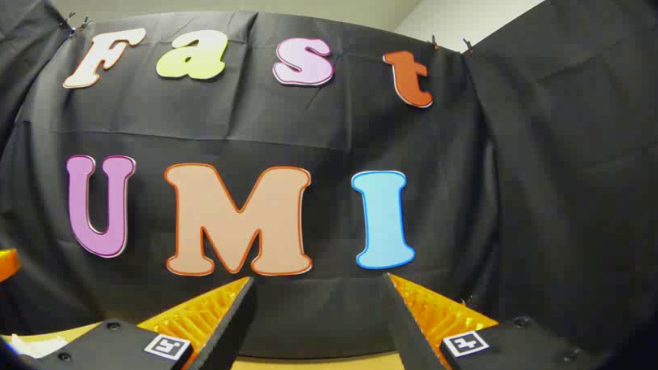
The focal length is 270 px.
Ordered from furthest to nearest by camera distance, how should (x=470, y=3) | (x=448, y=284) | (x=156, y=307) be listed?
(x=470, y=3) > (x=448, y=284) > (x=156, y=307)

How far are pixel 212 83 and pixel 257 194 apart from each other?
0.337 metres

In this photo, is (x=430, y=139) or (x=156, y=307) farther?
(x=430, y=139)

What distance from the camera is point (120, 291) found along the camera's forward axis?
41.6cm

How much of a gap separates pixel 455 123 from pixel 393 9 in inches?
67.31

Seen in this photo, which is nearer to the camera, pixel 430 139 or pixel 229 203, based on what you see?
pixel 229 203

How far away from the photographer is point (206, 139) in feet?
1.687

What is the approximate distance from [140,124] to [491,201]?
41.70 inches

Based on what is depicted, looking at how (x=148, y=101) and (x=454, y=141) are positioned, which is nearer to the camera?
(x=148, y=101)

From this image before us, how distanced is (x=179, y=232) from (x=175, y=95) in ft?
1.208

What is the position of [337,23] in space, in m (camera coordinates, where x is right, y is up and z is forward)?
(0.036, 0.627, 0.736)

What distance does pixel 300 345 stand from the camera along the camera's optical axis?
0.535 m

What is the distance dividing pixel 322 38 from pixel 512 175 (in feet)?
2.703

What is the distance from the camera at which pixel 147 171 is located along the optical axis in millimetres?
468

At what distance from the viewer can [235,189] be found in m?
0.514

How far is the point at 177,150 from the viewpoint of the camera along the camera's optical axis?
492mm

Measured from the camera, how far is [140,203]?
45.6 cm

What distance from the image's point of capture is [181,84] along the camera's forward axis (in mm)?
524

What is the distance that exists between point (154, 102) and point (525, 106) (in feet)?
3.790

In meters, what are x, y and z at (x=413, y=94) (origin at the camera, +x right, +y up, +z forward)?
(0.268, 0.314, 0.733)

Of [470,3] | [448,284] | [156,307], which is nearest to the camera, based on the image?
[156,307]

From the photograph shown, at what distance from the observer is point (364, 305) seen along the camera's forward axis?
0.575 m

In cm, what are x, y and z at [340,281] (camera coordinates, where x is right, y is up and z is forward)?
(2.9, -25.6, 56.6)
